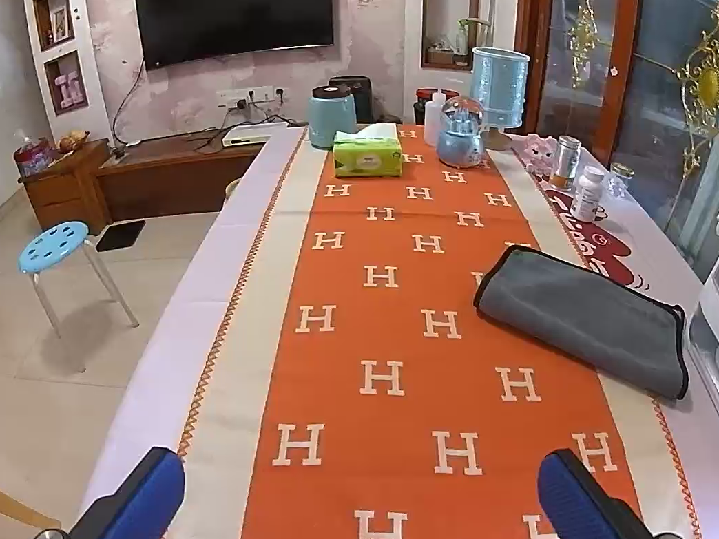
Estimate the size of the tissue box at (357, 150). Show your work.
Real span ≈ 13.2 cm
Edge pixels: (332, 151), (401, 150)
Span in pixels = √((401 - 332)² + (151 - 150)²) = 69 px
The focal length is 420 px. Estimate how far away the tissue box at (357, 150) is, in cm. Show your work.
Depth = focal length · real span / span in pixels = 420 · 13.2 / 69 = 80.3 cm
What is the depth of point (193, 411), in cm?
41.9
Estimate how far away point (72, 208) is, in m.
2.057
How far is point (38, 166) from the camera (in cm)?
181.2
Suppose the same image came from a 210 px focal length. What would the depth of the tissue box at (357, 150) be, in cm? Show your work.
Depth = focal length · real span / span in pixels = 210 · 13.2 / 69 = 40.2 cm
